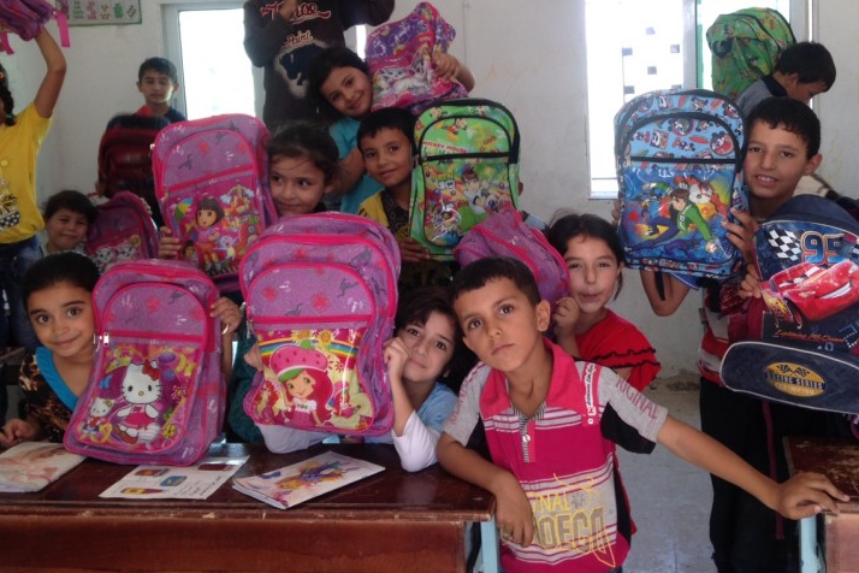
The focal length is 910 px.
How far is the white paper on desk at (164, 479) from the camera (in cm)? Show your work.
Edge pixels: (104, 490), (233, 476)
Physical size ≈ 27.3 cm
Size in pixels = √((233 − 104)² + (490 − 476)²) = 130 px
Distance = focal length × physical size / size in pixels = 910 × 27.3 / 130 = 191.1 cm
